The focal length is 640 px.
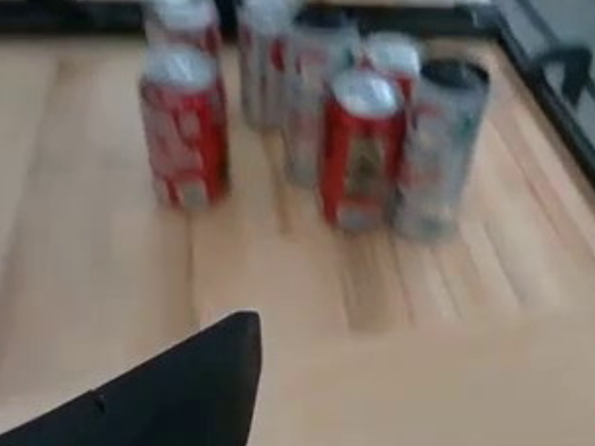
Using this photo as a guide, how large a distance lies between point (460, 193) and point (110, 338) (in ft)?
0.934

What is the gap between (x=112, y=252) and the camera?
20.85 inches

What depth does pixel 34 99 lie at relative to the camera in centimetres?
67.2

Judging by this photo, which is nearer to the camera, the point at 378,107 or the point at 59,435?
the point at 59,435

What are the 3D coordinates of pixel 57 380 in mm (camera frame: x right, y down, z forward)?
(-154, 103, 447)

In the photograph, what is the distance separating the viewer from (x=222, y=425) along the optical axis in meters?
0.091

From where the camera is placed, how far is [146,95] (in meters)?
0.496

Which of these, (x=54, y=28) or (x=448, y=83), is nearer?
(x=448, y=83)

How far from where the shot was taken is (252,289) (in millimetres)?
505

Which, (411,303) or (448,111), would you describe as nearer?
(448,111)

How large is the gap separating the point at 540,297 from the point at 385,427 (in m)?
0.289

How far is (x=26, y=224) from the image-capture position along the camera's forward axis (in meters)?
0.548

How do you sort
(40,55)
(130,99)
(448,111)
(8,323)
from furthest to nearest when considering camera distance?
1. (40,55)
2. (130,99)
3. (8,323)
4. (448,111)

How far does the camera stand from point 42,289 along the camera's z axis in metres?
0.501

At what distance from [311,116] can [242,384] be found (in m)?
0.455

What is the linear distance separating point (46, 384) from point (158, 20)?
1.026ft

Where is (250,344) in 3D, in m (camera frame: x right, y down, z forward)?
(-0.007, 0.019, 0.101)

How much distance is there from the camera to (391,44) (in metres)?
0.546

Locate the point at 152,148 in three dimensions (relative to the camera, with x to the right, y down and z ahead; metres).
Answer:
(-0.112, -0.059, 0.529)

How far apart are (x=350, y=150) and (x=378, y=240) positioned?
0.095 m

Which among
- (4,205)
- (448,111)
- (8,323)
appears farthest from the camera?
(4,205)

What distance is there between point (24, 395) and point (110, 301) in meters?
0.086

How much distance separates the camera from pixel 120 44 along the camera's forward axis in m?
0.755
